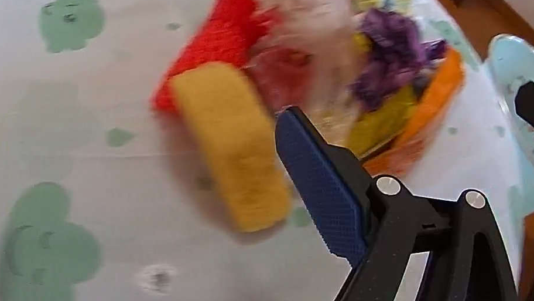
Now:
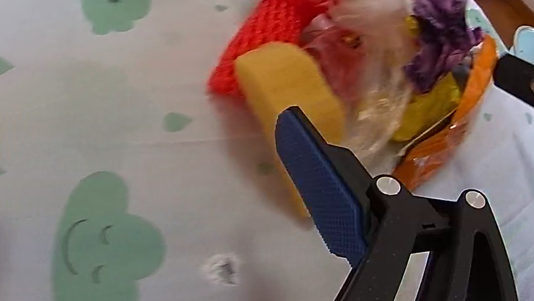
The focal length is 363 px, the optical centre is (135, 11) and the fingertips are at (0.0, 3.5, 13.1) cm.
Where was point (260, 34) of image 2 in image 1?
[202, 54]
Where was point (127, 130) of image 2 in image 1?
[72, 144]
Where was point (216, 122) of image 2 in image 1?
[158, 138]
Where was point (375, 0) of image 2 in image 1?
[316, 20]
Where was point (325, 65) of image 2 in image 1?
[262, 84]
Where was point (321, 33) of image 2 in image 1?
[261, 53]
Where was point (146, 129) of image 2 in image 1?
[90, 143]
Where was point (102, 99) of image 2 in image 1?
[51, 114]
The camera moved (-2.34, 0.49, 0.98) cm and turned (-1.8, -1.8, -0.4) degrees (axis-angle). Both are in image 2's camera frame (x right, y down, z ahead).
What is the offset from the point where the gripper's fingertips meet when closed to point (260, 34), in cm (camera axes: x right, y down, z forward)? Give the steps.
In image 1: (202, 54)
Lens distortion: too large to triangulate
Depth ≈ 17.6 cm
Right of the camera ≈ 6.3 cm
Down from the camera ≈ 1.2 cm
From the fingertips = (right, down, depth) − fingertips = (6.3, 1.2, 17.6) − (0.0, 3.5, 13.1) = (6.3, -2.3, 4.5) cm
Is that point where the fingertips would close? no
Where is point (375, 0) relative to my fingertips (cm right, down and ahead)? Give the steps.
In image 1: (316, 20)
Lens distortion: too large to triangulate
Depth ≈ 15.0 cm
Right of the camera ≈ 11.8 cm
Down from the camera ≈ -0.5 cm
From the fingertips = (right, down, depth) − fingertips = (11.8, -0.5, 15.0) − (0.0, 3.5, 13.1) = (11.8, -4.0, 1.9) cm
Is that point where the fingertips would close? no
